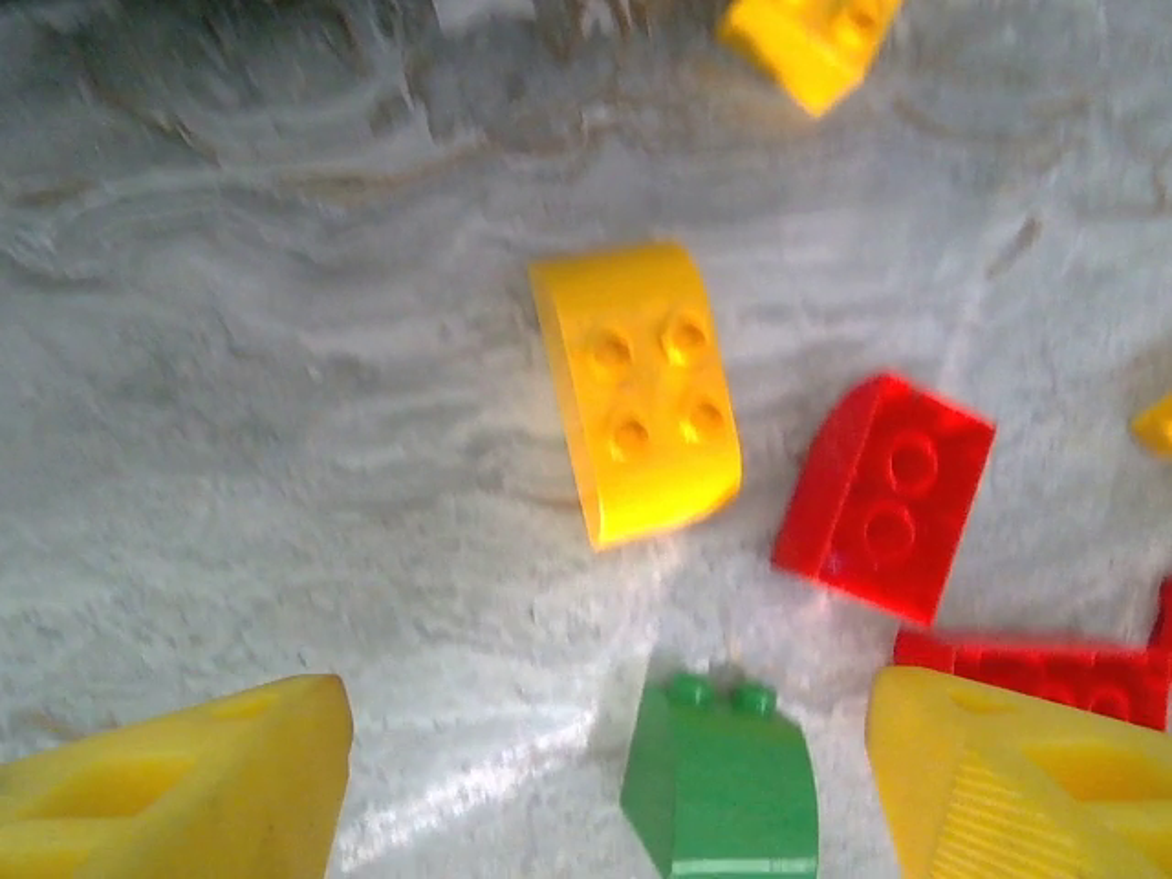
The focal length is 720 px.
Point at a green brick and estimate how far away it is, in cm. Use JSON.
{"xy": [718, 792], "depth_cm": 13.9}
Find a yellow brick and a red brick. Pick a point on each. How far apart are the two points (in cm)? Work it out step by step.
Yellow brick: pixel (638, 390), depth ~ 14.2 cm
Red brick: pixel (883, 495), depth ~ 15.5 cm
Difference in the image plane ~ 5.8 cm
Depth difference = 15.5 - 14.2 = 1.3 cm
Distance = sqrt(difference in the image plane**2 + depth difference**2) = sqrt(5.8**2 + 1.3**2) = 5.9 cm
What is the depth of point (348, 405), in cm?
14.8
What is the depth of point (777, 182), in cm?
17.2
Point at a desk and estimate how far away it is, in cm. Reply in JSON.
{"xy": [238, 367], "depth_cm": 14.3}
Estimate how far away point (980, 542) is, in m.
0.186
